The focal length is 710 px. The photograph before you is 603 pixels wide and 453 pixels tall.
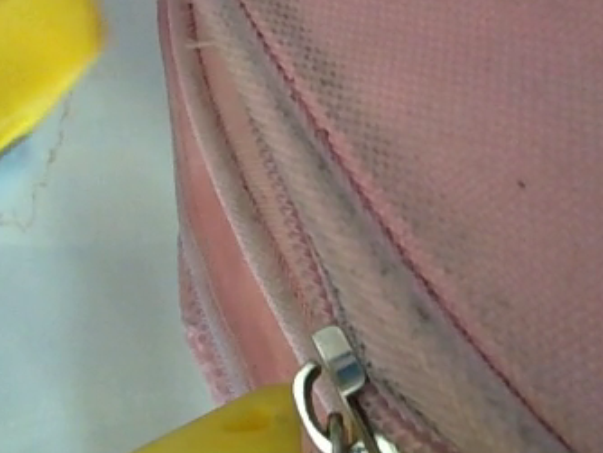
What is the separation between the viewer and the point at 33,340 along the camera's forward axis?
0.364m

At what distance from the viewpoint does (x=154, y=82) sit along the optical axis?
1.022ft

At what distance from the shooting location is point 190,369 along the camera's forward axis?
0.293 meters

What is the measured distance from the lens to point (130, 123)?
0.321m

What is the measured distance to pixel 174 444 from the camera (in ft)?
0.254

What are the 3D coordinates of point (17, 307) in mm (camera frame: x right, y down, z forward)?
(-147, 42, 374)

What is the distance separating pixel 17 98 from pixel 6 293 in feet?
0.924

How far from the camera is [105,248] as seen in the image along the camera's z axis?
0.329m

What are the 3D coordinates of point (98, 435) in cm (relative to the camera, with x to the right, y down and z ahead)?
(-9.2, 9.4, 32.9)

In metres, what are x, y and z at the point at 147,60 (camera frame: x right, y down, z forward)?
(-0.069, -0.075, 0.315)

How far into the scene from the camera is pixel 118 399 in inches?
12.63

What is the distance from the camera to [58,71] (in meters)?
0.126

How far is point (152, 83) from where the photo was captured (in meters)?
0.311

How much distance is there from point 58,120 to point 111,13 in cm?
6.2
